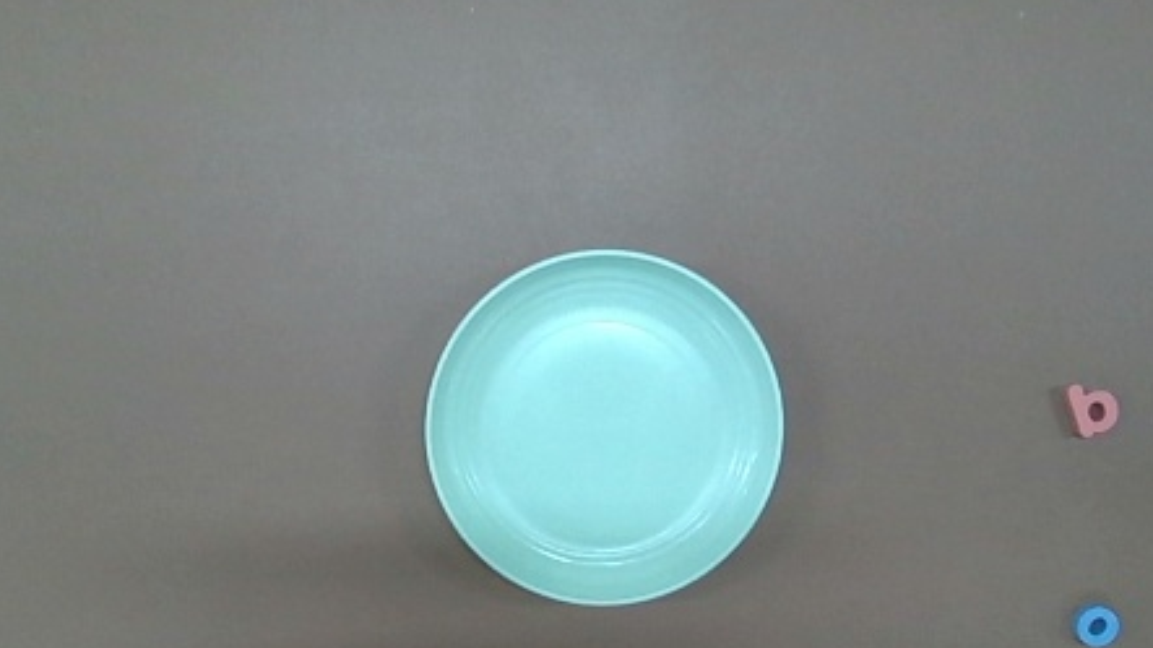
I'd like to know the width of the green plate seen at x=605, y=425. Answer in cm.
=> That'd be about 19.8 cm.
